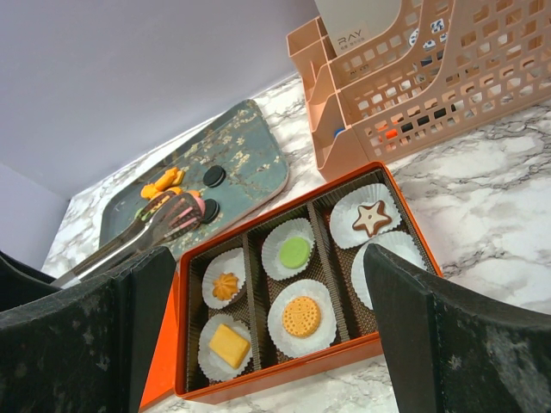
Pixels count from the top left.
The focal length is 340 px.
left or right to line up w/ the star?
right
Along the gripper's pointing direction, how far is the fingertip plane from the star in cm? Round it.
~18 cm
